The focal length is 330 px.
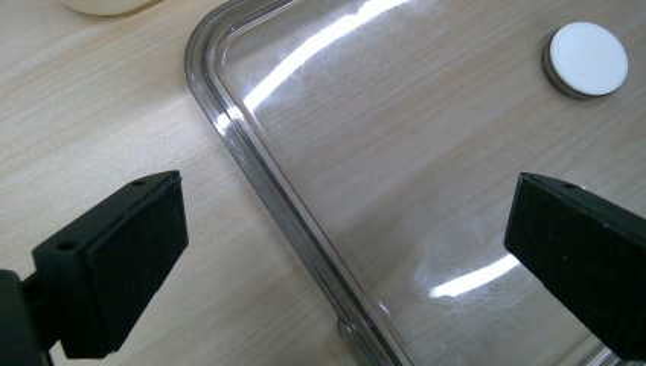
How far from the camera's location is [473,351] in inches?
4.90

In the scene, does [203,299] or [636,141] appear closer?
[203,299]

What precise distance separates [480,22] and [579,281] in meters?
0.127

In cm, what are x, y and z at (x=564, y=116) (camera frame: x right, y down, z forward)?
(10.7, -2.9, 14.5)

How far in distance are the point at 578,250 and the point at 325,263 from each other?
80 millimetres

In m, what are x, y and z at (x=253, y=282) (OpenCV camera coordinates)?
(-0.026, 0.037, 0.123)

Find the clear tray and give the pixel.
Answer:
[252,153]

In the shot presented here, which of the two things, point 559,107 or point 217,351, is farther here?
point 559,107

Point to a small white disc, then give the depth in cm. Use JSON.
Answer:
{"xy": [587, 58], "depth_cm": 14.5}

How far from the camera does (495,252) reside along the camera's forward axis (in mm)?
132

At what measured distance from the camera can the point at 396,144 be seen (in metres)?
0.137

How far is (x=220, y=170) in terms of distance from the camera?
13.0 cm

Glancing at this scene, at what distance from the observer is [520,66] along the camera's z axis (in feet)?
0.486

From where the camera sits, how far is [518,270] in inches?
5.18

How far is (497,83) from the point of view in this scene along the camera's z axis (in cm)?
14.6

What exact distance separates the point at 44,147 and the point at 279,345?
11.7 cm

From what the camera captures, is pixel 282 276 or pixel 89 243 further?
pixel 282 276

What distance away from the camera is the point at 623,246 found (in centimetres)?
5.9

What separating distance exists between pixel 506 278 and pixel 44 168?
184mm
